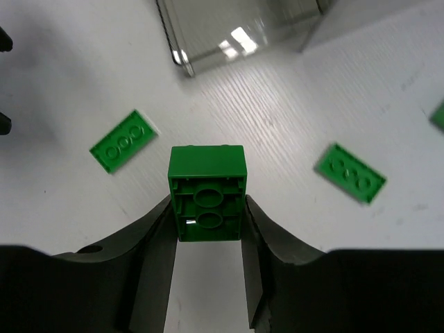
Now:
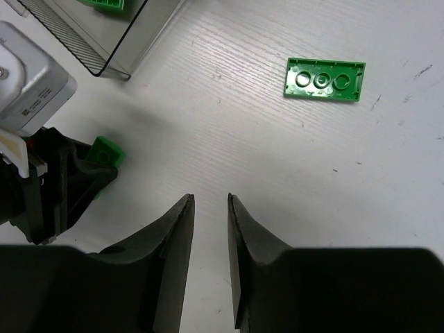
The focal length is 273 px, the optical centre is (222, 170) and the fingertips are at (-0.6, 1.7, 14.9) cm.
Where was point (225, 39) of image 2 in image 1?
[291, 95]
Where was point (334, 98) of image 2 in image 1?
[352, 193]
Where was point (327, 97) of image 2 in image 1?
[346, 188]
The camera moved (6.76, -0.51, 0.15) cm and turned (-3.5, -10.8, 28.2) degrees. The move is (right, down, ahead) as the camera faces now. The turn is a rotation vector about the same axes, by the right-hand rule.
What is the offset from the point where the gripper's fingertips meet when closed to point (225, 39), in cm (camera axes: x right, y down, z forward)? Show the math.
Same point in image 1: (291, 95)
Lens distortion: small
Without the rotation = (291, 95) rotated by (3.5, 10.8, -28.2) degrees = (296, 34)
Disparity in x = 296 − 225 = 71 px
Pixels from centre = 296 − 222 = 74 px
Depth = (focal length × move right − pixels from centre × move ahead) / disparity = (273 × 6.76 − 74 × 0.15) / 71 = (1845.48 − 11.1) / 71 = 1834.38 / 71 = 25.8 cm
Right of the camera ≈ 0.3 cm
Down from the camera ≈ -12.6 cm
From the fingertips = (right, down, depth) − fingertips = (0.3, -12.6, 25.8) − (-0.6, 1.7, 14.9) = (0.9, -14.3, 10.9) cm
Between the fingers? no
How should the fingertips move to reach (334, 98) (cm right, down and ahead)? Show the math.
Same point in image 1: (352, 193)
Lens distortion: small
Without the rotation = (352, 193) rotated by (3.5, 10.8, -28.2) degrees = (411, 93)
Disparity in x = 411 − 334 = 77 px
Pixels from centre = 411 − 222 = 189 px
Depth = (focal length × move right − pixels from centre × move ahead) / disparity = (273 × 6.76 − 189 × 0.15) / 77 = (1845.48 − 28.35) / 77 = 1817.13 / 77 = 23.6 cm
Right of the camera = (x − centre x) × depth / focal length = (334 − 222) × 23.6 / 273 = 9.7 cm
Down from the camera = (y − centre y) × depth / focal length = (98 − 170) × 23.6 / 273 = -6.2 cm
From the fingertips = (right, down, depth) − fingertips = (9.7, -6.2, 23.6) − (-0.6, 1.7, 14.9) = (10.3, -7.9, 8.7) cm
Between the fingers? no
